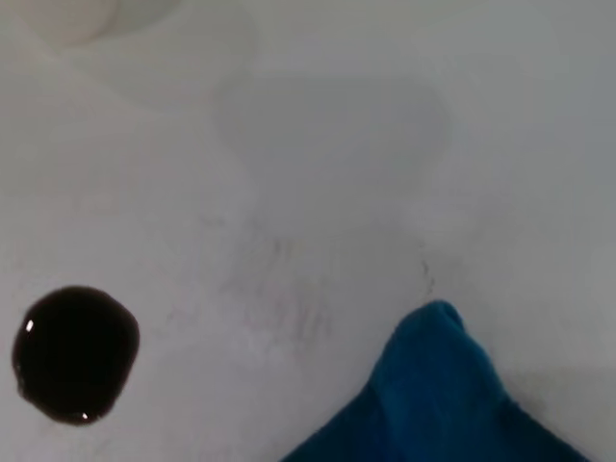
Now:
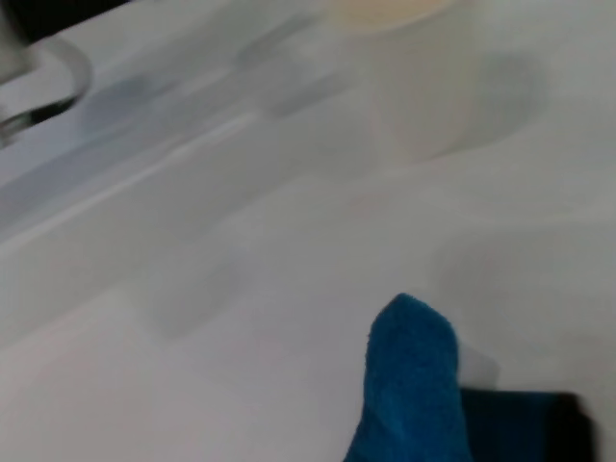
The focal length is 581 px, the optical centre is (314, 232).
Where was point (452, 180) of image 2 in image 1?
[102, 82]
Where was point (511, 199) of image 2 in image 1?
[157, 104]
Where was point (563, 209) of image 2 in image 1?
[202, 114]
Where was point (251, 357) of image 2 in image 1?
out of view
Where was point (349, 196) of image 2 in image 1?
out of view
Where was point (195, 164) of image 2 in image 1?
out of view
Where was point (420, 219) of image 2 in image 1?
[66, 124]
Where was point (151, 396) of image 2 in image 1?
out of view
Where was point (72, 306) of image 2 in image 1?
out of view
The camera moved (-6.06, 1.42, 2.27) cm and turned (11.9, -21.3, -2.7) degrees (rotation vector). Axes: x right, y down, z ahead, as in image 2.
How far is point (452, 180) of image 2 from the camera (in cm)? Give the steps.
Match in image 1: (102, 82)
Lens distortion: small
With the camera's turn undone = (102, 82) rotated by (-11.9, 21.3, 2.7) degrees = (334, 208)
Disparity in x = 334 - 452 = -118 px
Pixels from centre = 334 - 314 = 20 px
Depth = (focal length * move right - pixels from centre * move ahead) / disparity = (581 * (-6.06) - 20 * 2.27) / (-118) = (-3520.86 - 45.4) / (-118) = -3566.26 / (-118) = 30.2 cm
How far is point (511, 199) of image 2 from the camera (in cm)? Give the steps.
Match in image 1: (157, 104)
Lens distortion: small
With the camera's turn undone = (157, 104) rotated by (-11.9, 21.3, 2.7) degrees = (382, 228)
Disparity in x = 382 - 511 = -129 px
Pixels from centre = 382 - 314 = 68 px
Depth = (focal length * move right - pixels from centre * move ahead) / disparity = (581 * (-6.06) - 68 * 2.27) / (-129) = (-3520.86 - 154.36) / (-129) = -3675.22 / (-129) = 28.5 cm
